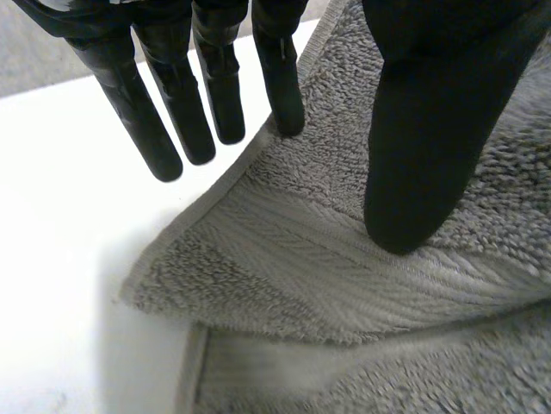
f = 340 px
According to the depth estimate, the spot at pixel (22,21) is 0.49 m from the camera.
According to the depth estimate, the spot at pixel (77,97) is 0.46 m from the camera.
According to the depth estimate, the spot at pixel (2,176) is 0.30 m from the camera.
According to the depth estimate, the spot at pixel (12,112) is 0.44 m from the camera.
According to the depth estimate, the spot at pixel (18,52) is 0.50 m from the camera.
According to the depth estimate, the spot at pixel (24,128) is 0.39 m from the camera.
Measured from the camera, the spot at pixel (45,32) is 0.51 m away.
